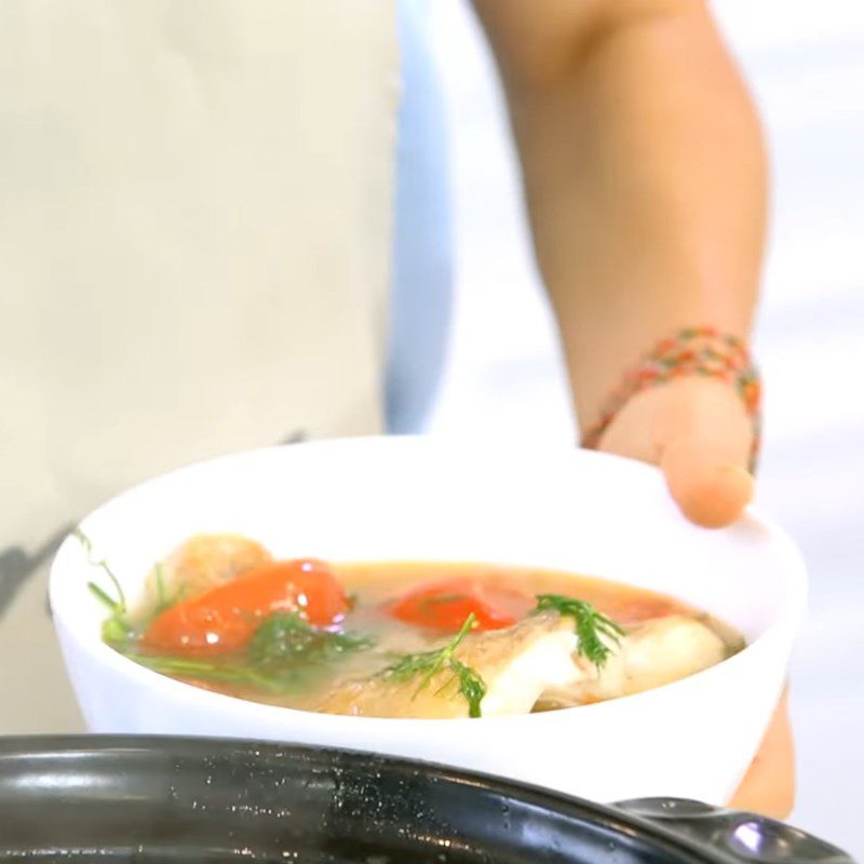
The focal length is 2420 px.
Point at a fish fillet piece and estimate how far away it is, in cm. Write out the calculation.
Pixel: (490, 660)
Opposite edges: (315, 710), (575, 649)
Size in the image = √((575 − 315)² + (710 − 649)²) = 267 px
Actual size ≈ 6.3 cm
Distance from the camera = focal length × actual size / size in the image = 2420 × 6.3 / 267 = 57.1 cm
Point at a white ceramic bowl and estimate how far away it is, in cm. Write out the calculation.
Pixel: (483, 530)
Opposite edges: (62, 552), (791, 644)
Size in the image = √((791 − 62)² + (644 − 552)²) = 735 px
Actual size ≈ 20.2 cm
Distance from the camera = focal length × actual size / size in the image = 2420 × 20.2 / 735 = 66.5 cm
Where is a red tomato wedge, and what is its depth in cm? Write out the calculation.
Pixel: (247, 608)
Opposite edges: (144, 640), (336, 580)
Size in the image = √((336 − 144)² + (640 − 580)²) = 201 px
Actual size ≈ 5.3 cm
Distance from the camera = focal length × actual size / size in the image = 2420 × 5.3 / 201 = 63.8 cm
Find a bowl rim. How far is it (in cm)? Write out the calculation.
Pixel: (335, 721)
Opposite edges: (49, 597), (805, 592)
Size in the image = √((805 − 49)² + (597 − 592)²) = 756 px
Actual size ≈ 17.7 cm
Distance from the camera = focal length × actual size / size in the image = 2420 × 17.7 / 756 = 56.7 cm
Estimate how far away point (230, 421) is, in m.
0.876
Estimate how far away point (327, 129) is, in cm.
89.4
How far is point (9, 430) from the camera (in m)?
0.806
